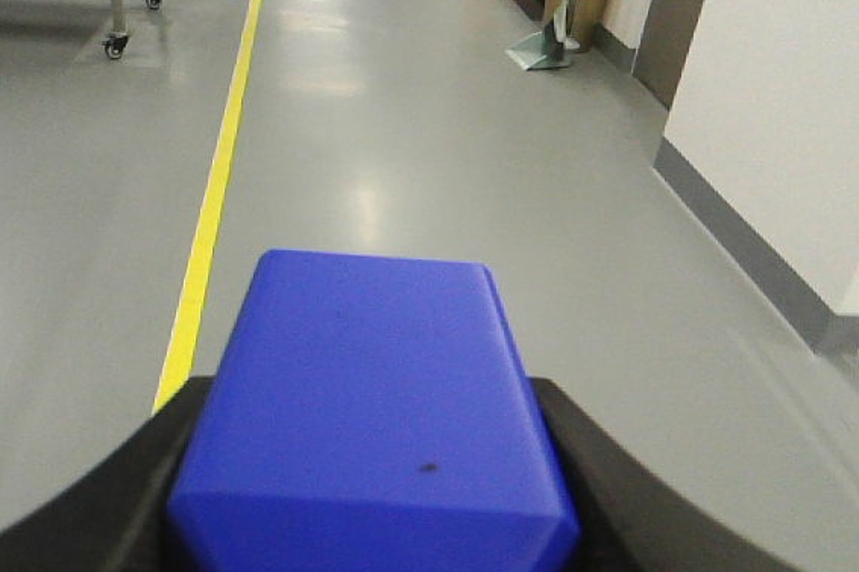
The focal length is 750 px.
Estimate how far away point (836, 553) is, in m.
1.309
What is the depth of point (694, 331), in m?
1.805
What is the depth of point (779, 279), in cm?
190.3
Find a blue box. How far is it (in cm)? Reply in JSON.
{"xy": [371, 489], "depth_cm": 9.0}
